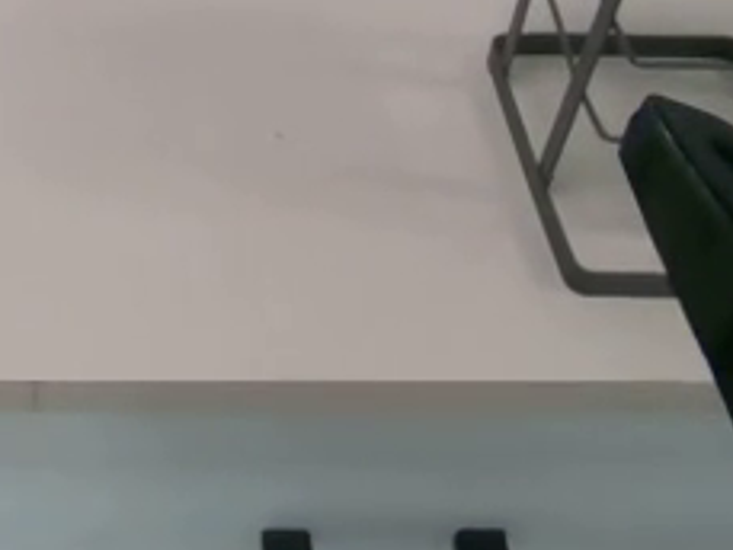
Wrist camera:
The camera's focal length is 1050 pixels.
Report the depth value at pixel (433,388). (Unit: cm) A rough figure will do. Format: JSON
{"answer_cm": 37}

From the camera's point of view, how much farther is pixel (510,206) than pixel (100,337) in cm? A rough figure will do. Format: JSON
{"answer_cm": 8}

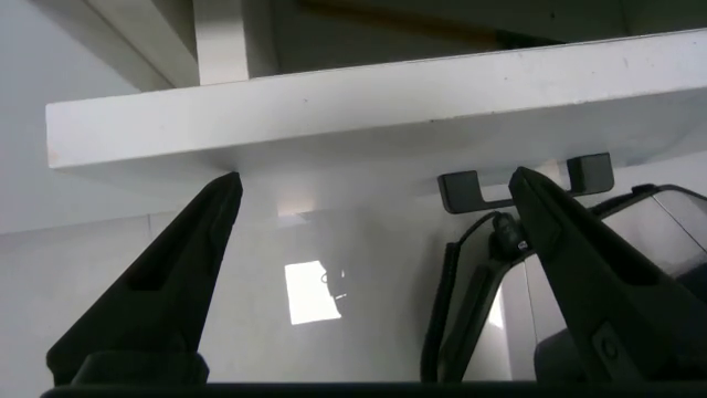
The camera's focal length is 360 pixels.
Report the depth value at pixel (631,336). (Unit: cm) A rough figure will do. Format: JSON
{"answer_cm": 8}

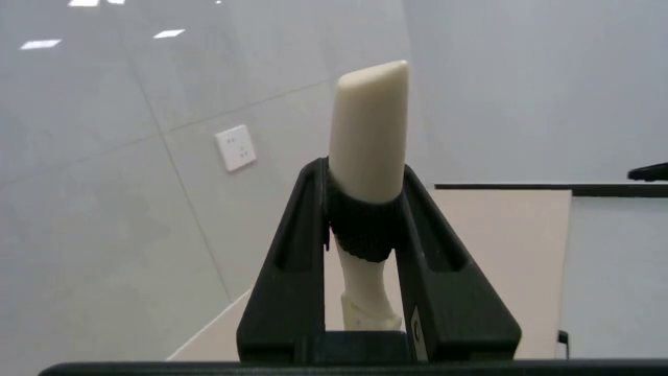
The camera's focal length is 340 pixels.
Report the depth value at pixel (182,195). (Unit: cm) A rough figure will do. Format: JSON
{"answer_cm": 70}

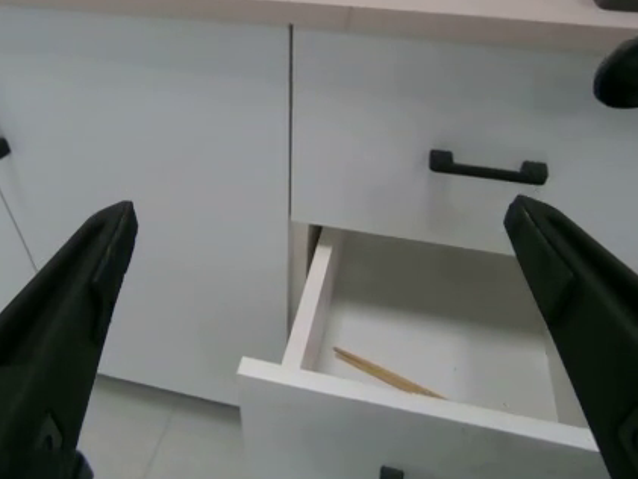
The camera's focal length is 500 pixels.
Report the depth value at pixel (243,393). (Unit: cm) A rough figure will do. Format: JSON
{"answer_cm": 42}

